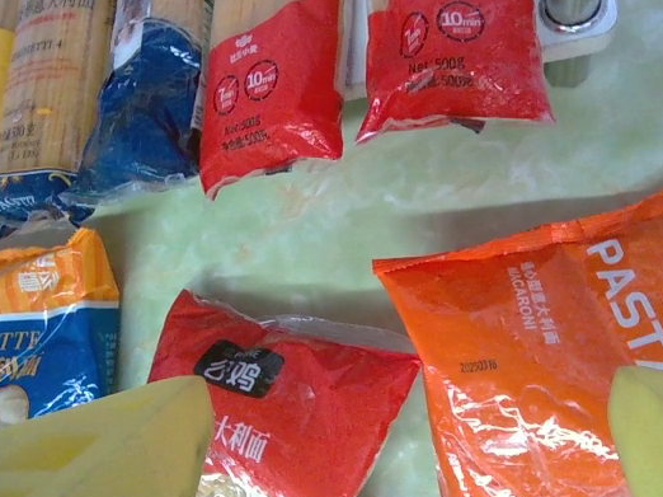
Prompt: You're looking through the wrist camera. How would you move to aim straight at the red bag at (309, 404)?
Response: Roughly 4.6 centimeters to the left and 11.5 centimeters down.

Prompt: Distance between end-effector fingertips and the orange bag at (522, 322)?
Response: 13.6 centimeters in a straight line.

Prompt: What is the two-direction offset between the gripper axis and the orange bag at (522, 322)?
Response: To center the orange bag at (522, 322) on the tool axis, the gripper moves 5.2 centimeters to the right and 6.7 centimeters down.

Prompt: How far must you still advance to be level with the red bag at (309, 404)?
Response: 10.5 centimeters from the fingertips.

